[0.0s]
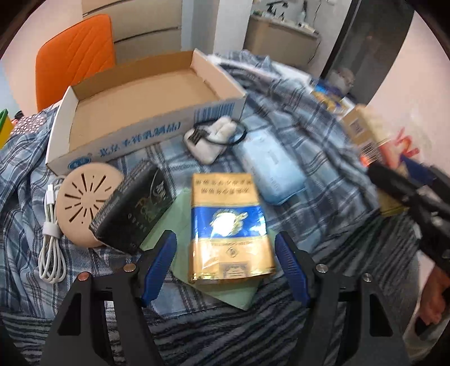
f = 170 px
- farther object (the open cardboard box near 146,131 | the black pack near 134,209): The open cardboard box.
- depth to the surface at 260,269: 10.0cm.
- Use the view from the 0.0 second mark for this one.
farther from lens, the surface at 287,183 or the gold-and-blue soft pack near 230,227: The surface at 287,183.
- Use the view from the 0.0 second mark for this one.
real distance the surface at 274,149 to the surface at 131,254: 15.9cm.
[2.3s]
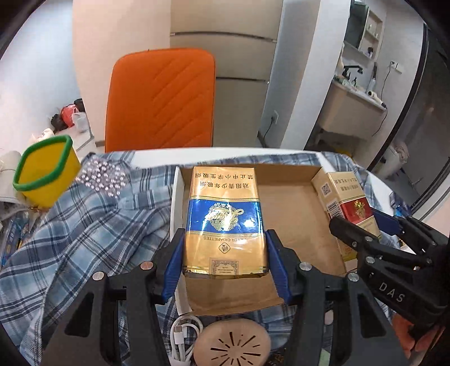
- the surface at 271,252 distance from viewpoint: 9.6cm.
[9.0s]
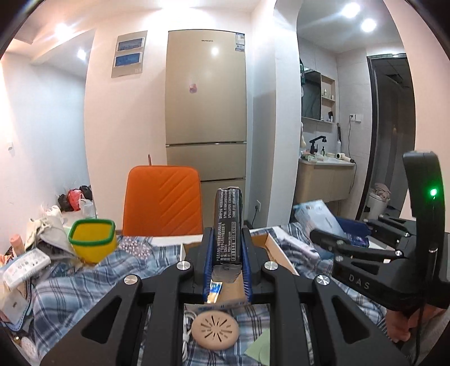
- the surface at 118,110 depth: 124.2cm.
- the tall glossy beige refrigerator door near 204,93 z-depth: 93.4cm.
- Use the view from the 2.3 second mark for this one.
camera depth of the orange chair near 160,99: 41.0cm.
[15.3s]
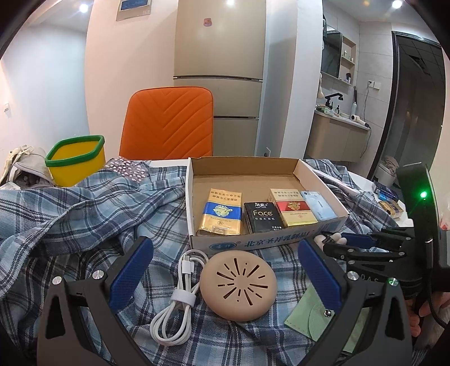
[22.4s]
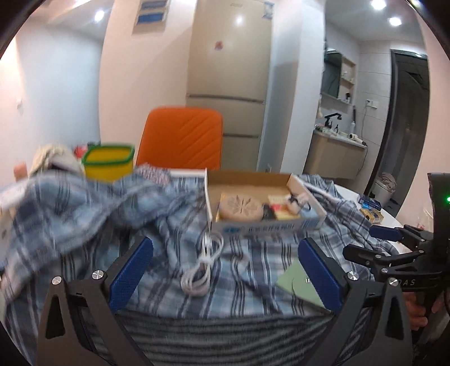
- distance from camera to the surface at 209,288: 20.1cm.
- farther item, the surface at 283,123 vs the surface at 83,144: The surface at 83,144.
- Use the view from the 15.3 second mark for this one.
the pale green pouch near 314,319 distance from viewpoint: 12.2cm.
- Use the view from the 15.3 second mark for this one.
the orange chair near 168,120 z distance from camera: 54.3cm.
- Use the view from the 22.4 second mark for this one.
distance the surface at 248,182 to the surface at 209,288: 29.8cm.
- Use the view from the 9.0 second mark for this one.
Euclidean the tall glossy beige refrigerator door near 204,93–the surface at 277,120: 56.0cm.
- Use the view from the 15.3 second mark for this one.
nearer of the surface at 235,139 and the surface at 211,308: The surface at 211,308.
